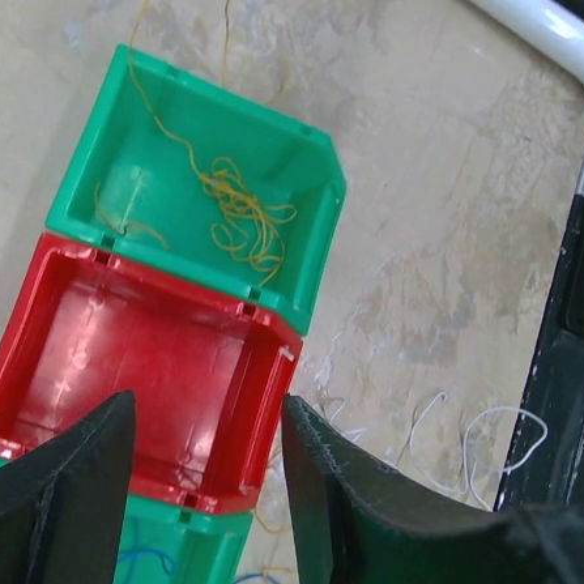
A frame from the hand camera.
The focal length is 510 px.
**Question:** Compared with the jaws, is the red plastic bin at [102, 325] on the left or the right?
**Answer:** Left.

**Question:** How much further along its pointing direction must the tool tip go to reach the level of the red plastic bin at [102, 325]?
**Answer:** 15.0 centimetres.

